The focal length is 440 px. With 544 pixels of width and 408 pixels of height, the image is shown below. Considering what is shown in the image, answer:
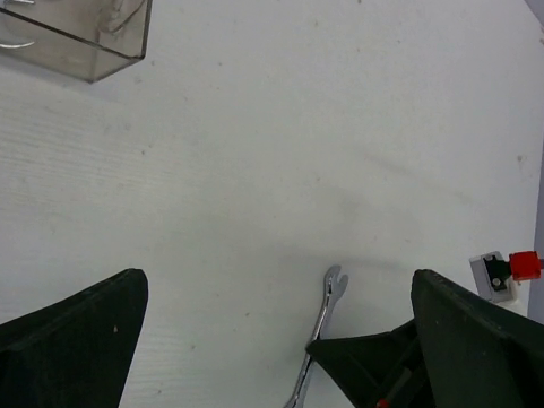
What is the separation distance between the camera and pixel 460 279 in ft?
1.866

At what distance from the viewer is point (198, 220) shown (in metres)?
0.314

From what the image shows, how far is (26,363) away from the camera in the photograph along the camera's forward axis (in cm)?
8.5

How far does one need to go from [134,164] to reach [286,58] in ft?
0.525

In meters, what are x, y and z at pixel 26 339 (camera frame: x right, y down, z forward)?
(-0.049, 0.027, 0.088)

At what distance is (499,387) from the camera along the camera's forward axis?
0.082 m

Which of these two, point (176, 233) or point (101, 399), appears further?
point (176, 233)

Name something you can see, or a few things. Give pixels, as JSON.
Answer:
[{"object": "clear bin", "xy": [100, 60]}]

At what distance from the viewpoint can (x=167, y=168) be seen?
0.300 meters

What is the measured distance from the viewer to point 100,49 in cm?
21.8

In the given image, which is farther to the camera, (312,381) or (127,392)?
(312,381)

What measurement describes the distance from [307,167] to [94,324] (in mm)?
288

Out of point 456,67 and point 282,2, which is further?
point 456,67

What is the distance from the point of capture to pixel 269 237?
0.356 m

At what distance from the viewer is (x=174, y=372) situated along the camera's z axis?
0.302 meters

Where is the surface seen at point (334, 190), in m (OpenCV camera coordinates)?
(0.057, -0.012, 0.406)

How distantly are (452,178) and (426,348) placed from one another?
467 millimetres

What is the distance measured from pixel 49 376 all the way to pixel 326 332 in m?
0.331
